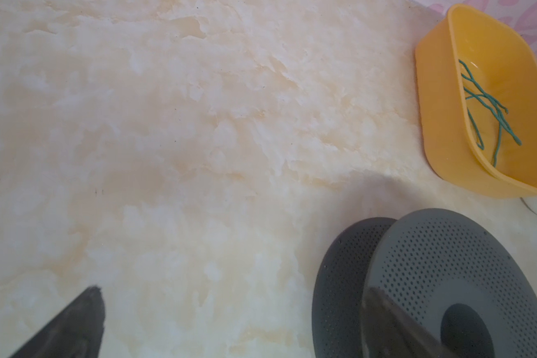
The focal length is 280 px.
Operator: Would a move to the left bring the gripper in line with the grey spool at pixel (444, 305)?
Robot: No
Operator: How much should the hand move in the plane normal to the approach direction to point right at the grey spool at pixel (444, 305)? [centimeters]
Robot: right 17.4 / down 11.8
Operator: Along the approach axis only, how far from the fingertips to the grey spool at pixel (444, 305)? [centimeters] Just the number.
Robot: 8.1
